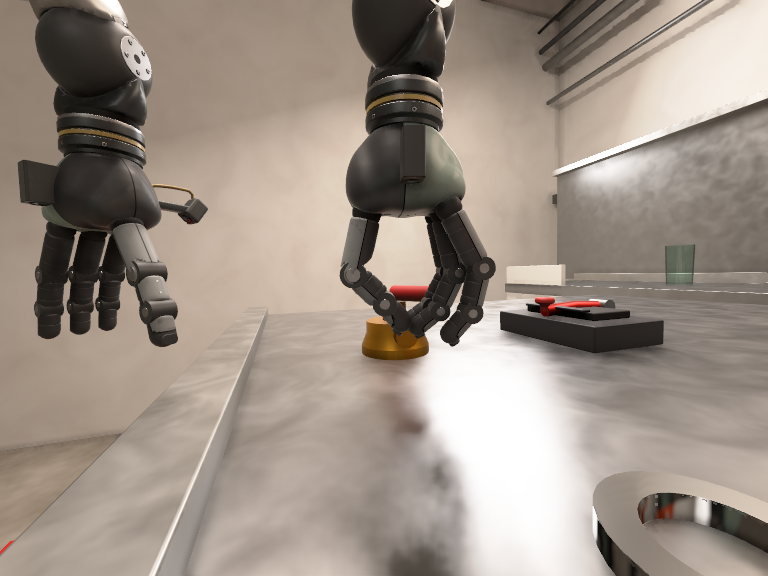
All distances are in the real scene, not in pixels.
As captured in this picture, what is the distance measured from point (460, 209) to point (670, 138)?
2267 mm

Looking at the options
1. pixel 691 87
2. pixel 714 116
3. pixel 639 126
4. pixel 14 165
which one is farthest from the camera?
pixel 639 126

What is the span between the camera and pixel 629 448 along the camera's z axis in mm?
167

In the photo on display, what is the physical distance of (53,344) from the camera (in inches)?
72.49

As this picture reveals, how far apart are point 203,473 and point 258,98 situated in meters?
2.509

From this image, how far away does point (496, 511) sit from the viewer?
126 millimetres

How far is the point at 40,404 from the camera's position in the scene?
1834mm

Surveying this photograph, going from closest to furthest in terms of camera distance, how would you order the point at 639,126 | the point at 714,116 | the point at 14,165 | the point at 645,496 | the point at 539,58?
the point at 645,496
the point at 714,116
the point at 14,165
the point at 639,126
the point at 539,58

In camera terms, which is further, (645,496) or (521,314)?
(521,314)

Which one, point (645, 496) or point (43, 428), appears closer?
point (645, 496)

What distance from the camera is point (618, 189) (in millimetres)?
2021

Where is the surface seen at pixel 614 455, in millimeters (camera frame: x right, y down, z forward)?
(116, 84, 161)

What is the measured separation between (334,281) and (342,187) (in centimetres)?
68.1

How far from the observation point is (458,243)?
231mm

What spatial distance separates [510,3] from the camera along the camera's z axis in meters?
2.630

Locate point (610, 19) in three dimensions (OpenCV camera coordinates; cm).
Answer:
(158.4, -187.8, 224.1)

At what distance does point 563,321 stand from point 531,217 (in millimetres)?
2753

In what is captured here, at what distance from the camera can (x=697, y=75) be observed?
1.924 metres

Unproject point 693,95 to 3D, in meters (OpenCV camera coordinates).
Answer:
(1.880, -1.169, 1.946)

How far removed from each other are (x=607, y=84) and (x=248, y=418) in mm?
3299

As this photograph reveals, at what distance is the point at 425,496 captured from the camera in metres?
0.135

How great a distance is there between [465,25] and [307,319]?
2.984m

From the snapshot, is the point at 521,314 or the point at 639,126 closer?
the point at 521,314
